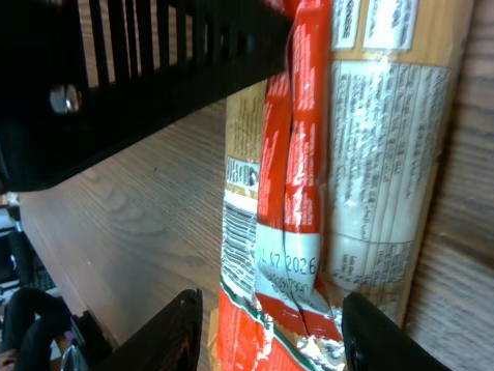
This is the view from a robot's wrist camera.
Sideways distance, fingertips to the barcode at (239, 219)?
left: 1.4 cm
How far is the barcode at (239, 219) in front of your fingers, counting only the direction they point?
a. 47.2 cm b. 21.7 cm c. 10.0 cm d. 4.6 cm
d.
